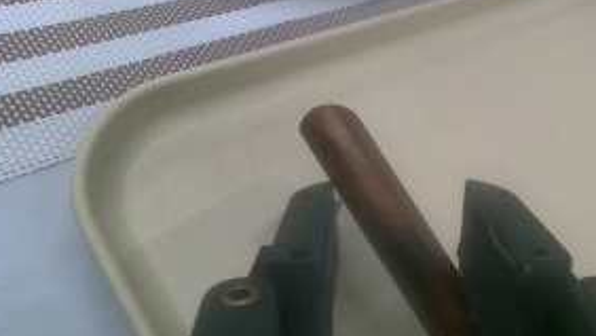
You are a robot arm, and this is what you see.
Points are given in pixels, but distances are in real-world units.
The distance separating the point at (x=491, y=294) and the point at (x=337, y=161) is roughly 3.9 centimetres.
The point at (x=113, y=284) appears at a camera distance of 9.9 centimetres.
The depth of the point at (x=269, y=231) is 12.4 centimetres.
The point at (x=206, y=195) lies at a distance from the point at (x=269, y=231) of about 2.0 centimetres.
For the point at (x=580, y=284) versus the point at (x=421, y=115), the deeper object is the point at (x=421, y=115).
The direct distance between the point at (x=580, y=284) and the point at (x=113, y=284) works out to 8.8 centimetres.
